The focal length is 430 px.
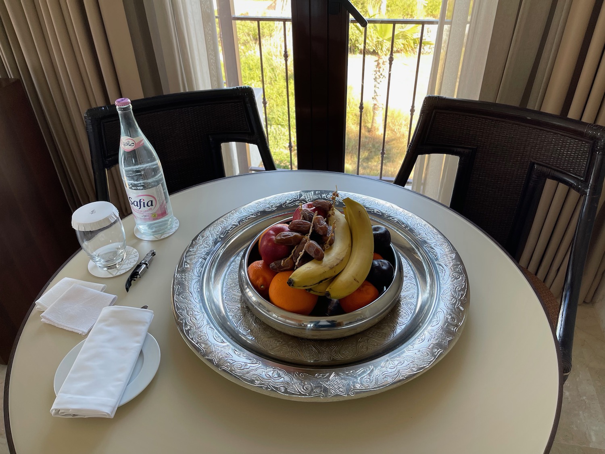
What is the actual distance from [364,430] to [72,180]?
2.01 m

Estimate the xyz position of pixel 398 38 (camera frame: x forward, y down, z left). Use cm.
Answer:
(215, -94, -48)

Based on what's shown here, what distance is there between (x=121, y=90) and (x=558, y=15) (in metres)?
1.64

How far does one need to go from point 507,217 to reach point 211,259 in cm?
89

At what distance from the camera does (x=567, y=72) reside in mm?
1410

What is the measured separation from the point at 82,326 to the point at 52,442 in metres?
0.21

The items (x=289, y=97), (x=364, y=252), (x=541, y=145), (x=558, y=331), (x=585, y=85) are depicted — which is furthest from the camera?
(x=289, y=97)

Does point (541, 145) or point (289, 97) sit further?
point (289, 97)

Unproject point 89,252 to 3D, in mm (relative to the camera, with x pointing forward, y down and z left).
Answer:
(871, 51, 433)

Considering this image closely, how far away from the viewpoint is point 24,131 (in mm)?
1681

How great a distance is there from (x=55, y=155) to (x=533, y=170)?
2.03 metres

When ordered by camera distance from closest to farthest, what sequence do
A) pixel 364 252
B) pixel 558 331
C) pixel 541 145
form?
pixel 364 252 < pixel 558 331 < pixel 541 145

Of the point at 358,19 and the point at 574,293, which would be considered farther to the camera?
the point at 358,19

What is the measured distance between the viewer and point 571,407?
146cm

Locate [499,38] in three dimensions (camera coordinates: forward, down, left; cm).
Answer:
(147, -65, -68)

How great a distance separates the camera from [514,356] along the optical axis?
2.29 feet

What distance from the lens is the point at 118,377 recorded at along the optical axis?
65cm

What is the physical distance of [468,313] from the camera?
780 mm

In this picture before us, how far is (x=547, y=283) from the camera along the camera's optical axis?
182cm

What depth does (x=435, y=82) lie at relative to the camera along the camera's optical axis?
5.43ft

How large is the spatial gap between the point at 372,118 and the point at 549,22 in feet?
3.70

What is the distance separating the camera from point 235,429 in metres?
0.61

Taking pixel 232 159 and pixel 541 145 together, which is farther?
pixel 232 159
